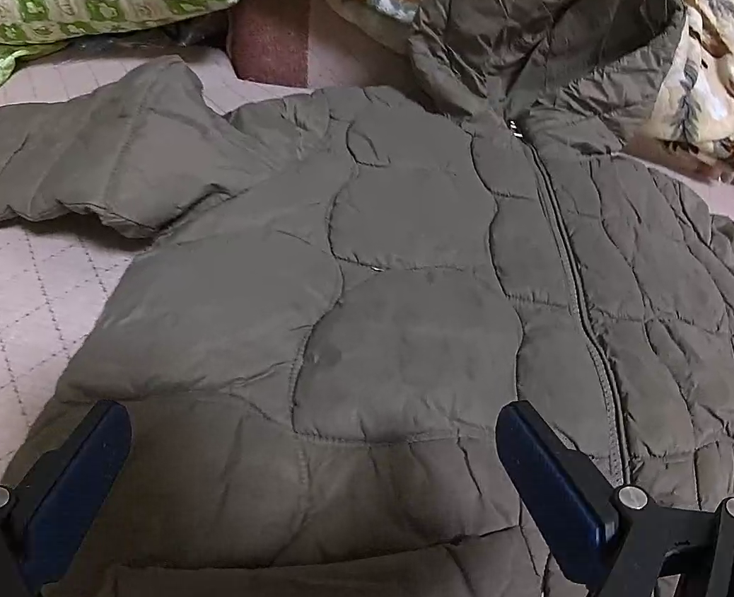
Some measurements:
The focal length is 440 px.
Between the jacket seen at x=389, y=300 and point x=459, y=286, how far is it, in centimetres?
4.3 cm
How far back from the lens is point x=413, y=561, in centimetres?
13.0 cm
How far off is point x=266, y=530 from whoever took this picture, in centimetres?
12.9 cm
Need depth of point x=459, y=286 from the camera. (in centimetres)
22.2 cm
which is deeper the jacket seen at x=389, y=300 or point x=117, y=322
the jacket seen at x=389, y=300
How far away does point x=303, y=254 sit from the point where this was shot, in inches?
8.5 in
